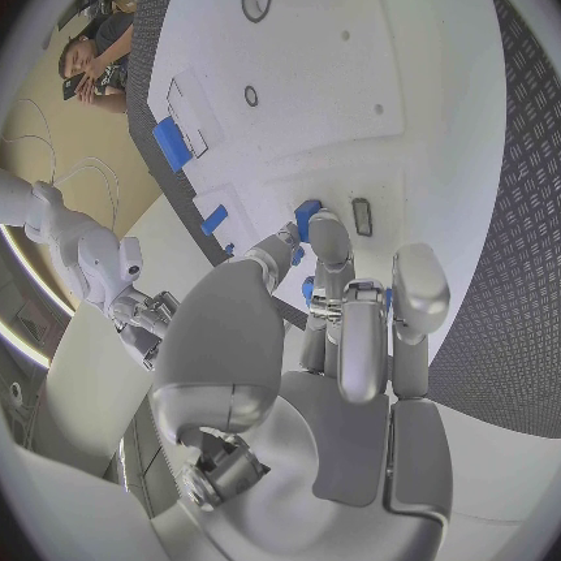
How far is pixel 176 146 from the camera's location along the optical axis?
0.608 ft

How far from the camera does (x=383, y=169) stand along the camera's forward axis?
77mm

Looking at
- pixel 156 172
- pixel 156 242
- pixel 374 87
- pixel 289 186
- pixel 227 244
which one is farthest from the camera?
pixel 156 242

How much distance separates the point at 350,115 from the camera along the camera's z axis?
0.220 feet

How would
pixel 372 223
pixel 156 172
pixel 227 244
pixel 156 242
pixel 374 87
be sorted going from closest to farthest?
pixel 374 87 → pixel 372 223 → pixel 227 244 → pixel 156 172 → pixel 156 242

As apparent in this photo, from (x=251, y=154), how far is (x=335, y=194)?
0.079 metres

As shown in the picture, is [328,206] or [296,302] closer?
[328,206]

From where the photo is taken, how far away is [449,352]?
13.0 cm

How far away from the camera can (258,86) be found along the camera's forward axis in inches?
3.36

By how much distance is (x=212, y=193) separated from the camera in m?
0.222

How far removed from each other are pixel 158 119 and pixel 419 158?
13.41 inches

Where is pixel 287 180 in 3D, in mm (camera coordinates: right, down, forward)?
(4, -62, 130)

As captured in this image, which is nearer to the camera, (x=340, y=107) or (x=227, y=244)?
(x=340, y=107)

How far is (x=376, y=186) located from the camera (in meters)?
0.085

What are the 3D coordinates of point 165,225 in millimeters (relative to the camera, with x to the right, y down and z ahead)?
(-937, -343, 1261)

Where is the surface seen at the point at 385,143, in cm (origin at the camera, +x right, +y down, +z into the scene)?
(5.2, -5.5, 6.9)

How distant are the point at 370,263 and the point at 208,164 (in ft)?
0.683

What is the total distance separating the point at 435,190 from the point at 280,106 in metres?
0.096

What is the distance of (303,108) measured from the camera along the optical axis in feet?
0.261

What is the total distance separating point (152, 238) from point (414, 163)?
1574 mm

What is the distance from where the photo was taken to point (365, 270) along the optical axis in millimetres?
138

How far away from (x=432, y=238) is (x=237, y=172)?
0.178 m

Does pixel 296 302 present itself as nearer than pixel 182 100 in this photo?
No
